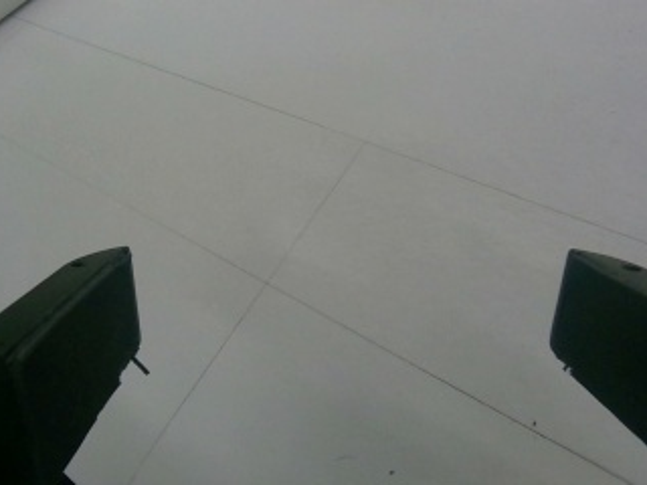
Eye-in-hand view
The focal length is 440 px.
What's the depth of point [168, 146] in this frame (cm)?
25.1 cm.

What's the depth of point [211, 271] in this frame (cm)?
20.7 cm.

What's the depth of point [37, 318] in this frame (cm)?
6.4 cm.

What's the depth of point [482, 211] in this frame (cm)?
20.6 cm.

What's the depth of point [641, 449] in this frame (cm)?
15.4 cm.

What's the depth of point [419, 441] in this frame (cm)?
16.3 cm.

